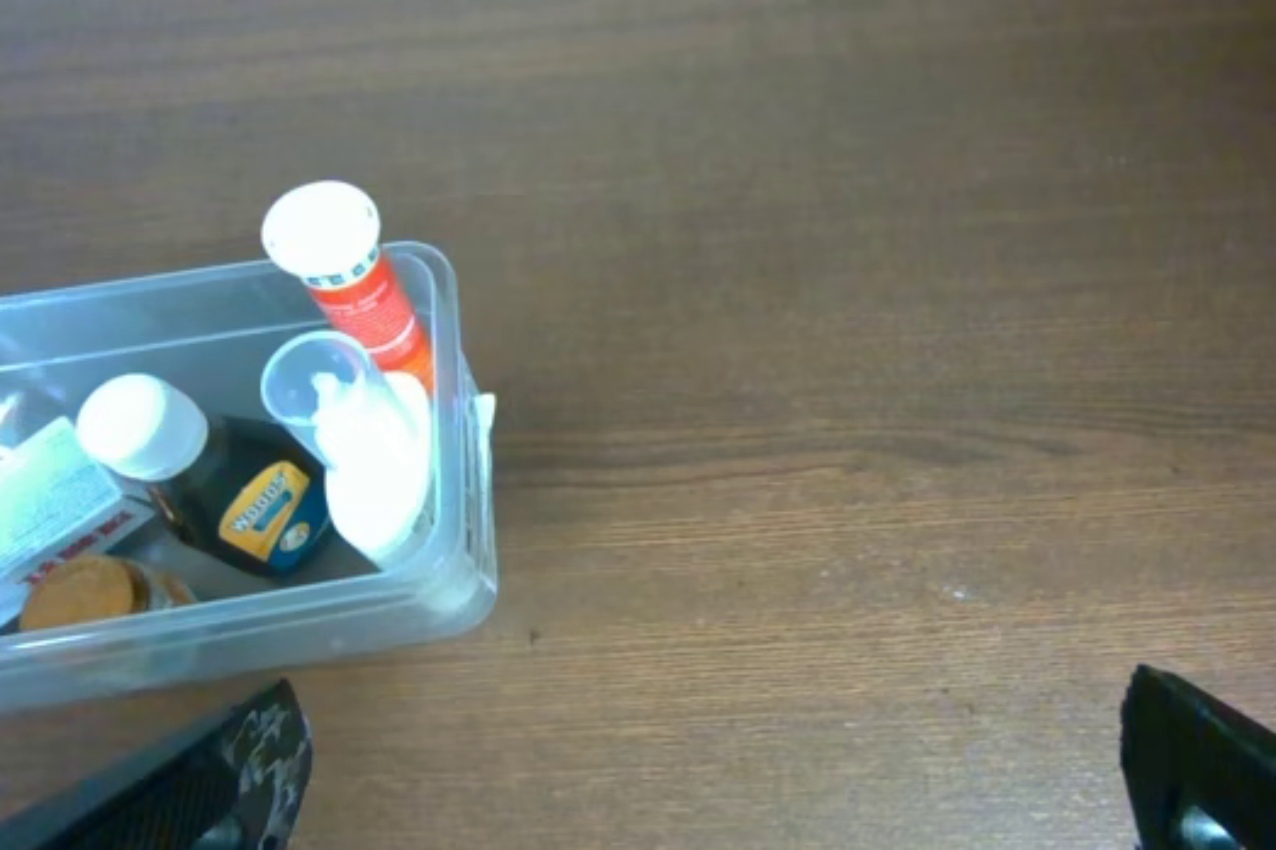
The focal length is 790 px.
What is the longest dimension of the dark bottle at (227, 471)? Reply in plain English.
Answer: The length of the dark bottle at (227, 471) is about 9.9 cm.
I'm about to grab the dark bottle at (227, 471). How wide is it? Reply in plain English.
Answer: Measured across, the dark bottle at (227, 471) comes to 4.5 cm.
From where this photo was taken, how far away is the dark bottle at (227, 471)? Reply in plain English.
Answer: From the lens, the dark bottle at (227, 471) is about 27.5 cm away.
